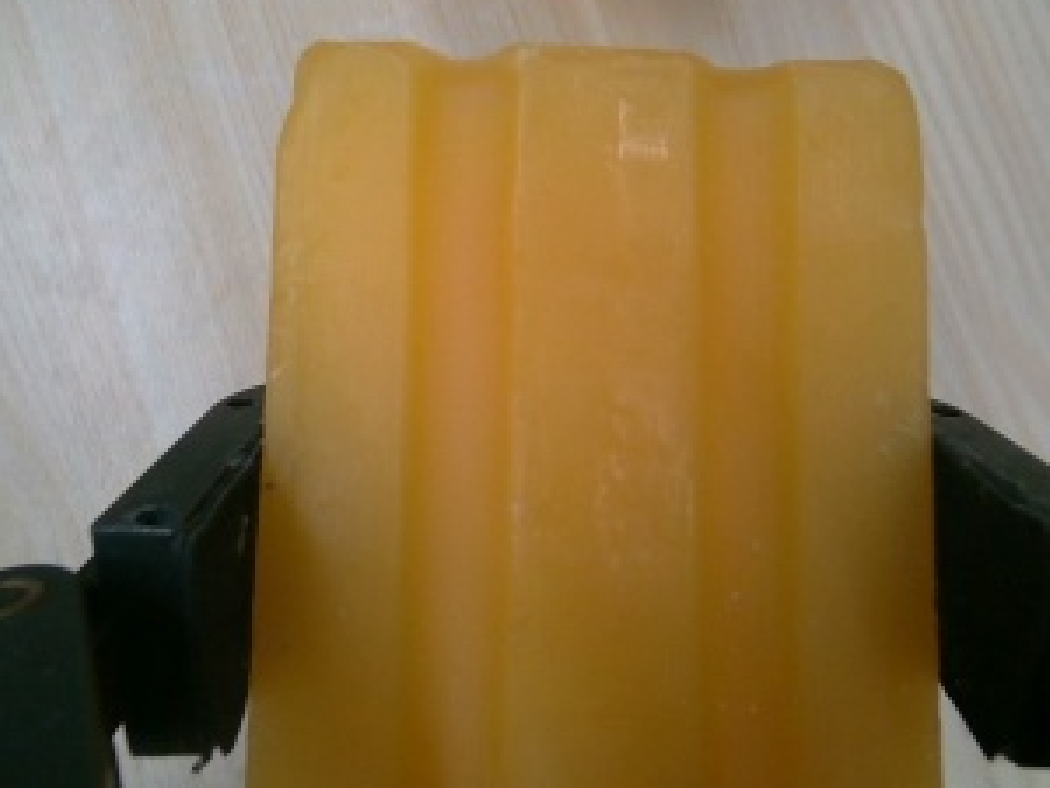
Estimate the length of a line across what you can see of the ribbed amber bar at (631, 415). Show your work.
Actual size ~ 6.6 cm
Edges: (264, 415), (929, 415)
Apparent size = 929 - 264 = 665 px
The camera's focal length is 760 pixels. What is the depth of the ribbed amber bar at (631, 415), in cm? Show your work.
Depth = focal length * actual size / apparent size = 760 * 6.6 / 665 = 7.5 cm
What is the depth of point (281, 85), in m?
0.170
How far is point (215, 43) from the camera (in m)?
0.170
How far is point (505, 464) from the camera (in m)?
0.073
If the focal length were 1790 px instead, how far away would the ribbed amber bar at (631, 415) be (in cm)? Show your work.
Depth = focal length * actual size / apparent size = 1790 * 6.6 / 665 = 17.8 cm
